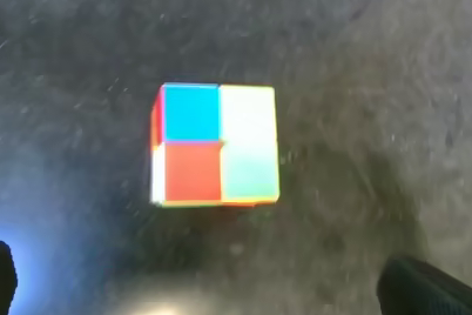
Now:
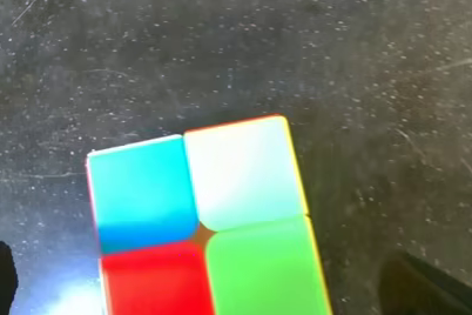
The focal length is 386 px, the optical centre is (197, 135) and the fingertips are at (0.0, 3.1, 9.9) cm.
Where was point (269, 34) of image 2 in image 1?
[255, 42]
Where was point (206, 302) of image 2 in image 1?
[217, 175]
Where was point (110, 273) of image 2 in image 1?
[168, 151]
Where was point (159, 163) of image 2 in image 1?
[203, 99]
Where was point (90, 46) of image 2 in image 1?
[135, 18]
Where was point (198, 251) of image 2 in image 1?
[217, 149]
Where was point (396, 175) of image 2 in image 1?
[311, 146]
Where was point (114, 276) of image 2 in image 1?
[169, 154]
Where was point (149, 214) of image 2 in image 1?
[194, 125]
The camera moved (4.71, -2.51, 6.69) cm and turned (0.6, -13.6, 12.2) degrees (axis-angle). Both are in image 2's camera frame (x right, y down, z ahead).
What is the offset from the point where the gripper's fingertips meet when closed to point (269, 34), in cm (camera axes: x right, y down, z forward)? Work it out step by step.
Same point in image 1: (255, 42)
Lens distortion: small
With the camera's turn undone = (255, 42) rotated by (-0.6, 13.6, -12.2) degrees = (330, 20)
Disparity in x = 330 - 269 = 61 px
Pixels from centre = 330 - 197 = 133 px
Depth = (focal length × move right - pixels from centre × move ahead) / disparity = (386 × 4.71 - 133 × 6.69) / 61 = (1818.06 - 889.77) / 61 = 928.29 / 61 = 15.2 cm
Right of the camera = (x - centre x) × depth / focal length = (269 - 197) × 15.2 / 386 = 2.8 cm
Down from the camera = (y - centre y) × depth / focal length = (34 - 135) × 15.2 / 386 = -4.0 cm
From the fingertips = (right, down, depth) - fingertips = (2.8, -4.0, 15.2) - (0.0, 3.1, 9.9) = (2.8, -7.1, 5.3) cm
Between the fingers? no
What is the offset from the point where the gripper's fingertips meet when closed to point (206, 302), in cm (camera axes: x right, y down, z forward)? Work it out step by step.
Same point in image 1: (217, 175)
Lens distortion: small
With the camera's turn undone = (217, 175) rotated by (-0.6, 13.6, -12.2) degrees = (320, 166)
Disparity in y = 166 - 302 = -136 px
Pixels from centre = 166 - 135 = 31 px
Depth = (focal length × move down - pixels from centre × move ahead) / disparity = (386 × (-2.51) - 31 × 6.69) / (-136) = (-968.86 - 207.39) / (-136) = -1176.25 / (-136) = 8.6 cm
Right of the camera = (x - centre x) × depth / focal length = (206 - 197) × 8.6 / 386 = 0.2 cm
Down from the camera = (y - centre y) × depth / focal length = (302 - 135) × 8.6 / 386 = 3.7 cm
From the fingertips = (right, down, depth) - fingertips = (0.2, 3.7, 8.6) - (0.0, 3.1, 9.9) = (0.2, 0.6, -1.3) cm
Between the fingers? yes
